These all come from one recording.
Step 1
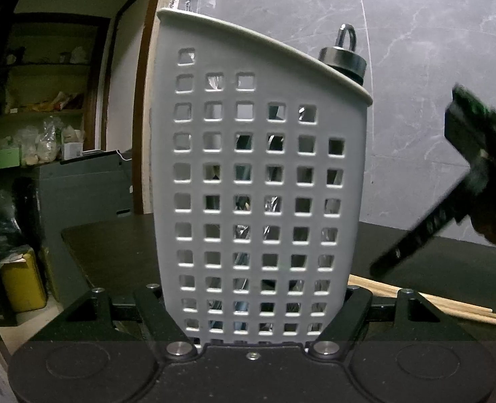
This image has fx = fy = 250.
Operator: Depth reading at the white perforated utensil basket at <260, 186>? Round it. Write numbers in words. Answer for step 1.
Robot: eight centimetres
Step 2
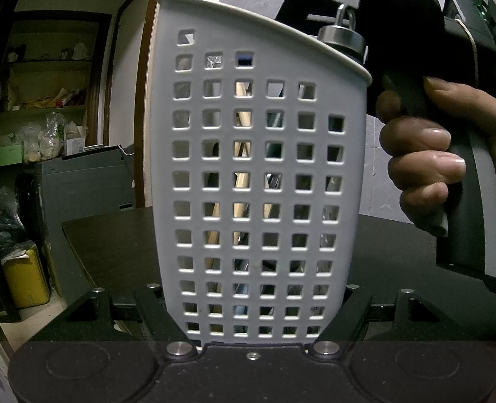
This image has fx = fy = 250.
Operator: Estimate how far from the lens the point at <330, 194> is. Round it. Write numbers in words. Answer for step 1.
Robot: eight centimetres
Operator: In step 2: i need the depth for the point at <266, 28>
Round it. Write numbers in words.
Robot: seven centimetres
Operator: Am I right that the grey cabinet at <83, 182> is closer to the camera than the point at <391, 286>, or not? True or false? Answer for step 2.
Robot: false
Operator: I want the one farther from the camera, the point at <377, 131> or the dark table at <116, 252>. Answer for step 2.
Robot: the point at <377, 131>
